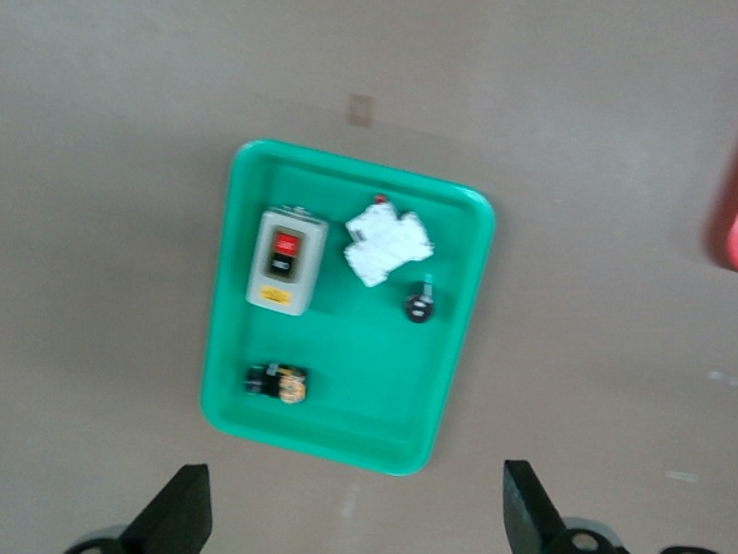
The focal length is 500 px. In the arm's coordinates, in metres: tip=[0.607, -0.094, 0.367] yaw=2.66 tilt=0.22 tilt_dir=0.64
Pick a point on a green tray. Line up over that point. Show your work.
Green tray: at (382, 368)
Spot straight below the gripper: (412, 249)
Error right in the image: about -0.037 m
Error up in the image: about -0.142 m
Image right, in the arm's axes = (cos(yaw), sin(yaw)) = (cos(2.66), sin(2.66)) = (-0.886, 0.463)
Image up, in the arm's axes = (-sin(yaw), cos(yaw)) = (-0.463, -0.886)
Move = error right * image right + error up * image up = -0.037 * (-0.886, 0.463) + (-0.142) * (-0.463, -0.886) = (0.099, 0.109) m
Target = tip + move = (0.607, -0.094) + (0.099, 0.109) = (0.706, 0.015) m
Length of the move = sqrt(0.099^2 + 0.109^2) = 0.147 m
Lined up to begin with (within 0.02 m)? 0.147 >= 0.02, so no
